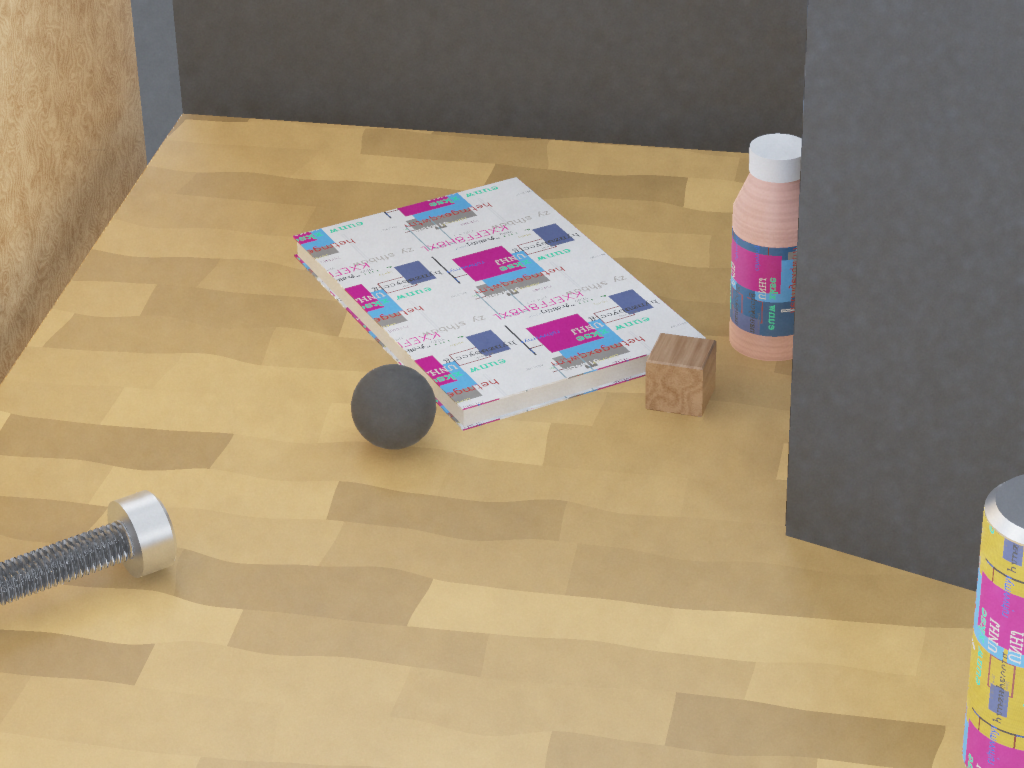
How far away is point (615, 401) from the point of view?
138.3 centimetres

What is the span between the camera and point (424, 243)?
1.503 metres

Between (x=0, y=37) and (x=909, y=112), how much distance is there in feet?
1.807

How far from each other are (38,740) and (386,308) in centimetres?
37.1

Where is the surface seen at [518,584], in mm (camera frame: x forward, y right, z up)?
(1248, 3, -93)

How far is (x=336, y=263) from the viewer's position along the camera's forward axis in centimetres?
148.5

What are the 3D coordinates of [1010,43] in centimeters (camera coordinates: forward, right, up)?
(109.5, 20.4, 13.9)

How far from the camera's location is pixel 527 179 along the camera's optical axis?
1.595 metres

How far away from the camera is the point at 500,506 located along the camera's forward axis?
1303mm

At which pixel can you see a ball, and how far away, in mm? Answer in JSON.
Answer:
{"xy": [393, 406], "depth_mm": 1321}

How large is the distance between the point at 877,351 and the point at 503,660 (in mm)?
217

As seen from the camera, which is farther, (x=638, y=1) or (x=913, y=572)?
(x=638, y=1)

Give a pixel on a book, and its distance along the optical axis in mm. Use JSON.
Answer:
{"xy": [491, 300], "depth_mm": 1447}

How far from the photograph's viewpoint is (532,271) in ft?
4.834

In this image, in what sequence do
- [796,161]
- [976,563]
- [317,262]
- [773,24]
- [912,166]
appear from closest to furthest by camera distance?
[912,166]
[976,563]
[796,161]
[317,262]
[773,24]

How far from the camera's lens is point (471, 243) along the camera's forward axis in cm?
150.2

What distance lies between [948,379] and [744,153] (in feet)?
1.492

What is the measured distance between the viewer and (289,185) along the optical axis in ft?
5.231

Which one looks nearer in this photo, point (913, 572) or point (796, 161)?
point (913, 572)
